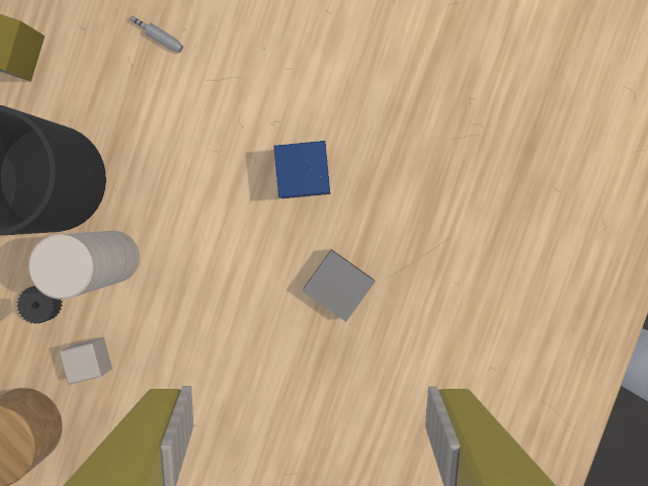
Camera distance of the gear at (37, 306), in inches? 16.5 in from the camera.
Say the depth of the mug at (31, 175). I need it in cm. I'd estimate 41.6 cm.
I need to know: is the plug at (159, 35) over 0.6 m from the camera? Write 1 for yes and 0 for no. 0
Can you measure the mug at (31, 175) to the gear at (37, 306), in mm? They're about 90 mm apart.
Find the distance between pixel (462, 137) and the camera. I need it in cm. Estimated at 41.5 cm.
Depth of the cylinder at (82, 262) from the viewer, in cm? Around 33.7 cm.
